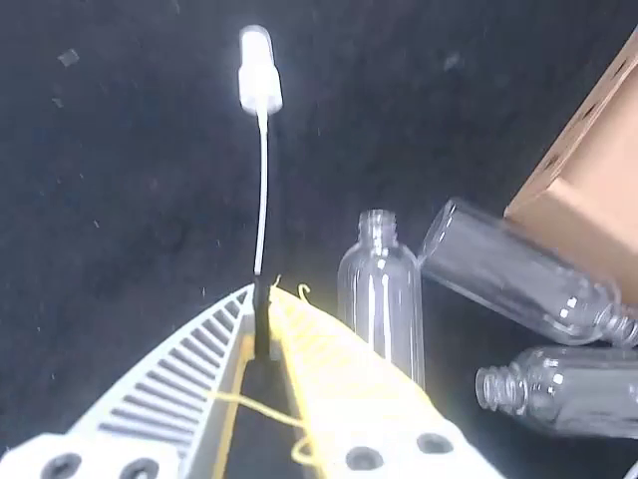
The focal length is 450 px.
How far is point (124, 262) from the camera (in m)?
0.260
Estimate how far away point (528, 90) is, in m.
0.273
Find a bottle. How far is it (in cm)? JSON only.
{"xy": [380, 276], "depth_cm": 22.7}
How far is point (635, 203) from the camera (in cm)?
25.1
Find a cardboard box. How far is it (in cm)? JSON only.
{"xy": [574, 207], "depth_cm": 20.8}
